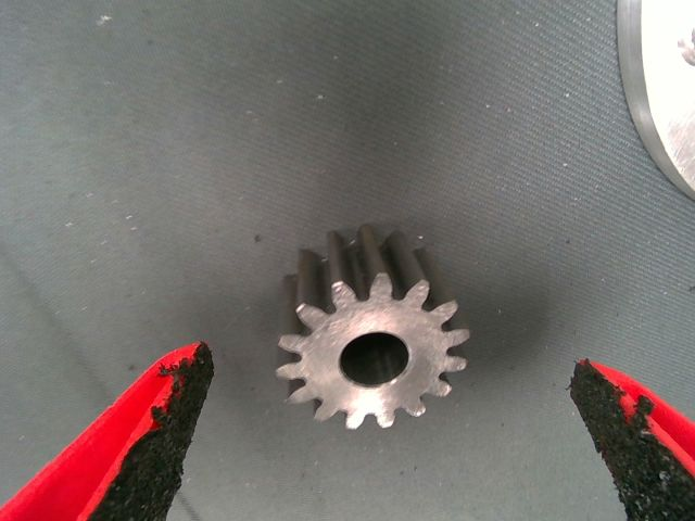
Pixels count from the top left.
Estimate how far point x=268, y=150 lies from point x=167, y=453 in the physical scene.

6.3 centimeters

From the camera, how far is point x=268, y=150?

9.1 centimeters

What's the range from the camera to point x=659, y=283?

12.2 centimeters

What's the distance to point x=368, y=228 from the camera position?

10.1 centimeters

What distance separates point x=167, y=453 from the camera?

7.5 centimeters

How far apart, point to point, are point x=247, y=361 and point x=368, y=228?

5.2 centimeters

